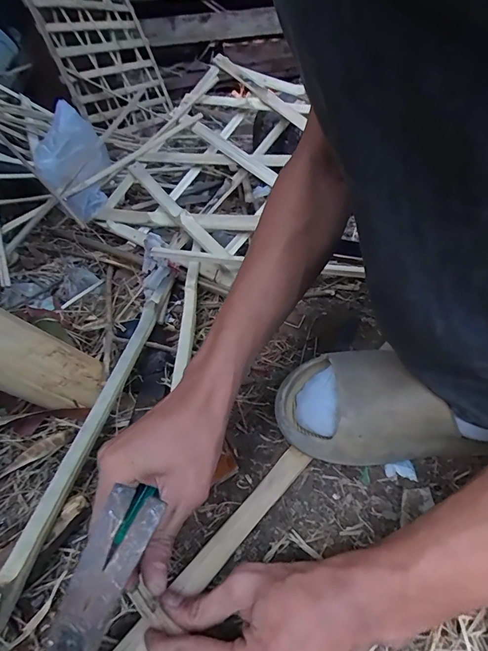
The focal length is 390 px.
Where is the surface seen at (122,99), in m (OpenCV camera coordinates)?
(-0.397, -0.737, 1.279)

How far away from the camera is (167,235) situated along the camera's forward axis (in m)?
0.835

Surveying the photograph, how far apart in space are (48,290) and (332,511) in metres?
0.571

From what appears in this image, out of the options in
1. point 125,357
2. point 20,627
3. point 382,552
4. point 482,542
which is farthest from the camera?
point 125,357

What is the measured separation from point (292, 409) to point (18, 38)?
1.923 metres

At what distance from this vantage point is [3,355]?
1.298 ft

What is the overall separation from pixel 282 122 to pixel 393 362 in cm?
63.9

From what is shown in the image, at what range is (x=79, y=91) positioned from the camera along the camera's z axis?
1.137m

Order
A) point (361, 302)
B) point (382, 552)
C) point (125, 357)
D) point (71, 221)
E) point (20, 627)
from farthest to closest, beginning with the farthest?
point (71, 221) > point (361, 302) > point (125, 357) > point (20, 627) > point (382, 552)

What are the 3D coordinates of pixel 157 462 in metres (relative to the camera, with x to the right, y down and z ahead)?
(-0.057, 0.091, 0.260)

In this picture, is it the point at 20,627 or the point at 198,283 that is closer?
the point at 20,627

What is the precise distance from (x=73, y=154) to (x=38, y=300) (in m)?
0.292

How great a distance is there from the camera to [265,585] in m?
0.249

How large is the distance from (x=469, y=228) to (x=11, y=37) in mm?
1860

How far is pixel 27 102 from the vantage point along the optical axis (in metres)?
1.017

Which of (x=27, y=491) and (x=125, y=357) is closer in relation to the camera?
(x=27, y=491)

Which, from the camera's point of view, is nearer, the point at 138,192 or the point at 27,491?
the point at 27,491

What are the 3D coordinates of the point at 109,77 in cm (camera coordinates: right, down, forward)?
(-42.7, -78.9, 124.9)

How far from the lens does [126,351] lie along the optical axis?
0.490 m

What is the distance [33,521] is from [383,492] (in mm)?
295

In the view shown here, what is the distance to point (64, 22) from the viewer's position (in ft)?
3.473

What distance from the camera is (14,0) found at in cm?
171.6

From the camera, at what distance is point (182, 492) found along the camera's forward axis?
26.3 cm
